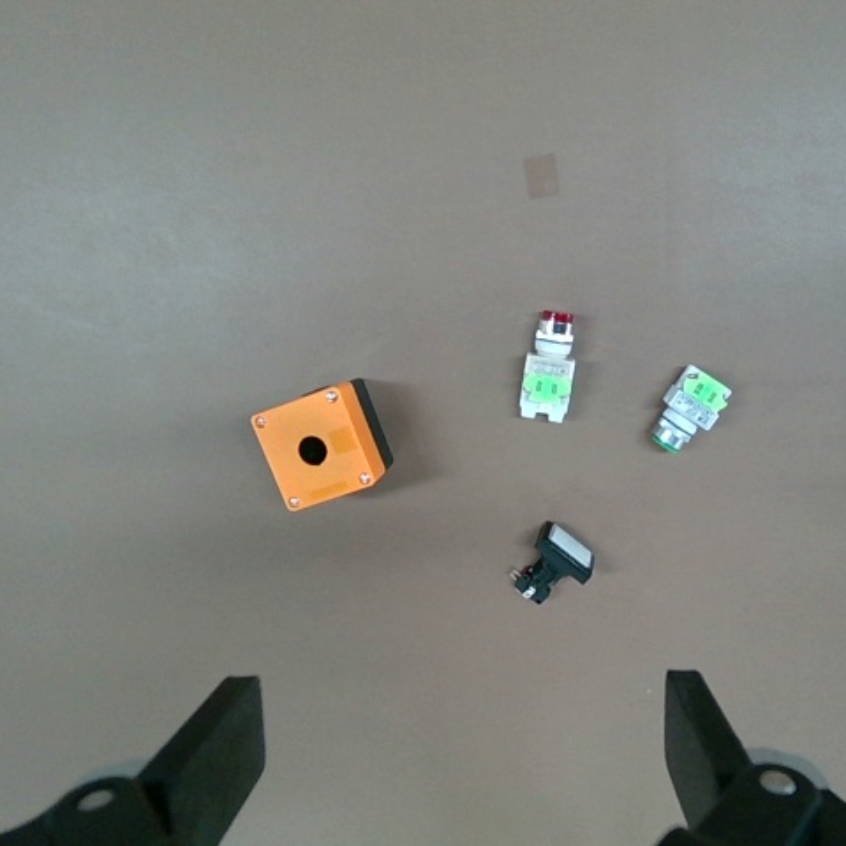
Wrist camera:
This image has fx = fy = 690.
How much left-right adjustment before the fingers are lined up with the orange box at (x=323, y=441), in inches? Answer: Left by 5.0 inches.
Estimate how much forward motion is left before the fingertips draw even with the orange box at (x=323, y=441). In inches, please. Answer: Roughly 13.2 inches.
